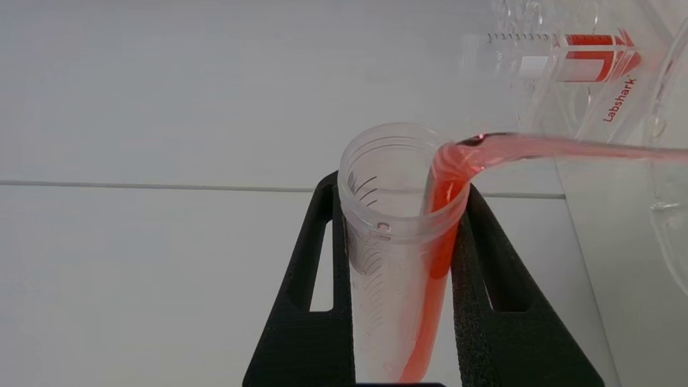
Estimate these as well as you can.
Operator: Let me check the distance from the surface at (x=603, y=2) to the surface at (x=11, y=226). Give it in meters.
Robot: I get 0.527 meters.
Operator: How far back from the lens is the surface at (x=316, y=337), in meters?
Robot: I'd estimate 0.074 meters.
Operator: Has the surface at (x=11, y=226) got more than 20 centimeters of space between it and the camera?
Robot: Yes
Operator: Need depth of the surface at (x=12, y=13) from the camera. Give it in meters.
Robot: About 0.571 meters from the camera.
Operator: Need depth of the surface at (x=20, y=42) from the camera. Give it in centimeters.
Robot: It's 53.5 centimeters away.
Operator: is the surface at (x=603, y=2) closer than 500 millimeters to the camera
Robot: Yes
